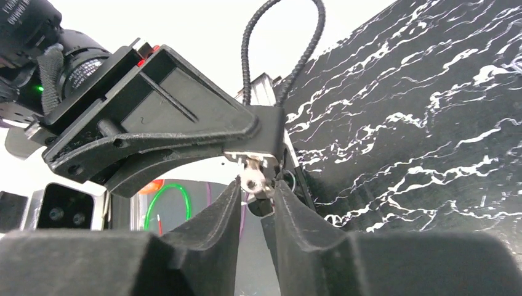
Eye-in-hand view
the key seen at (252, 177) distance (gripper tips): 0.5 cm
